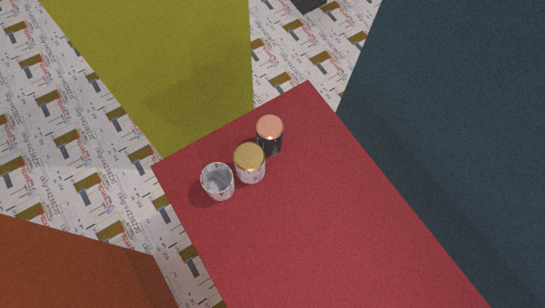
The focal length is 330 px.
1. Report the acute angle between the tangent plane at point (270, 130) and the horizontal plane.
approximately 0°
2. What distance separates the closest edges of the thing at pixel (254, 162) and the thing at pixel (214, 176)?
approximately 14 mm
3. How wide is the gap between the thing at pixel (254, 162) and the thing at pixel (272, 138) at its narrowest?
approximately 16 mm
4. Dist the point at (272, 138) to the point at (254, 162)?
approximately 72 mm
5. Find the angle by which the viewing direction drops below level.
approximately 68°
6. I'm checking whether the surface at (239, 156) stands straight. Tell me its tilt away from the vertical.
approximately 90°
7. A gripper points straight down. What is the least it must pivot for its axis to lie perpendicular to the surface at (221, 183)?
approximately 0°
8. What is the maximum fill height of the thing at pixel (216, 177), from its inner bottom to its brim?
approximately 86 mm
